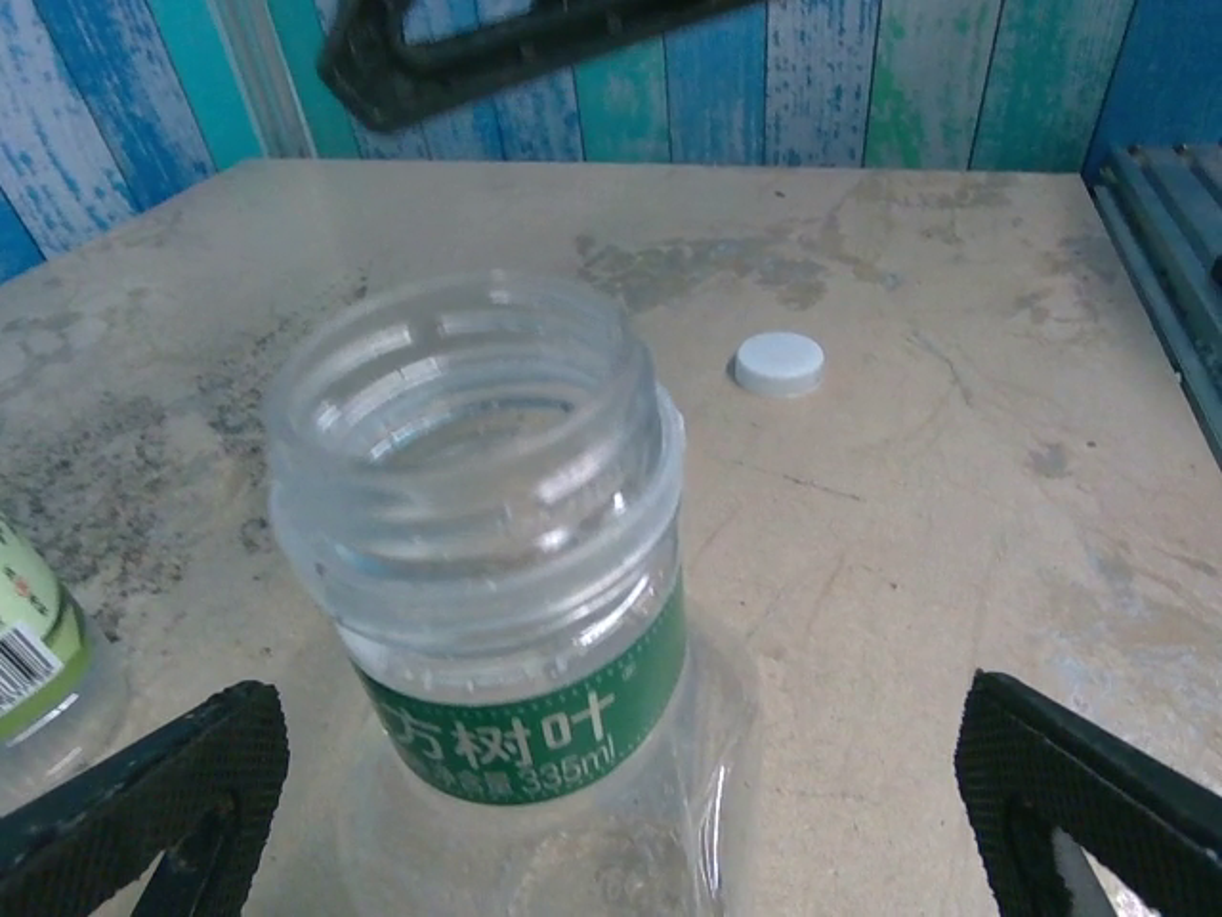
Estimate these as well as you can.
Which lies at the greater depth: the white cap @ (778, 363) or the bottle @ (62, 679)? the white cap
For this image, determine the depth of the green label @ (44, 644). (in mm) 195 millimetres
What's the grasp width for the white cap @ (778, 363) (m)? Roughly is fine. 0.04 metres
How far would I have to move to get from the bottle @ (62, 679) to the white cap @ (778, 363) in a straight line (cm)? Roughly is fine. 28 centimetres
